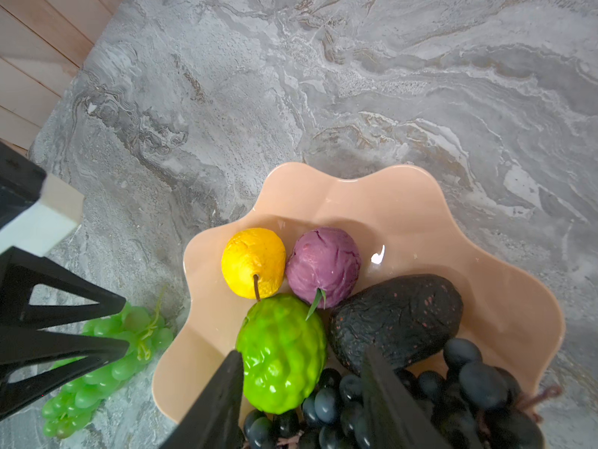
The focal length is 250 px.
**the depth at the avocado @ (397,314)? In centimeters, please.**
approx. 15.3 cm

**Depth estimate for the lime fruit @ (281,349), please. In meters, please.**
approx. 0.156 m

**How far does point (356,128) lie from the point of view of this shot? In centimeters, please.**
approx. 26.0 cm

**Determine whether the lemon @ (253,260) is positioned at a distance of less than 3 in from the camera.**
no

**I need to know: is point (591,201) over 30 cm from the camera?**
no

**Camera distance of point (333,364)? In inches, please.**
approx. 7.7 in

